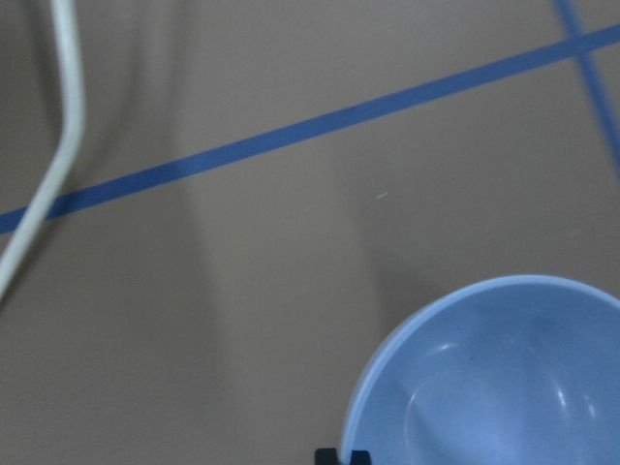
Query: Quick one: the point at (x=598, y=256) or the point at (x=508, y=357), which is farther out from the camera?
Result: point at (x=598, y=256)
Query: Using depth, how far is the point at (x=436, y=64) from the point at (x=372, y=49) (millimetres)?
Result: 37
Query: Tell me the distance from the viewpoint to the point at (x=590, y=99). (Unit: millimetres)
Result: 257
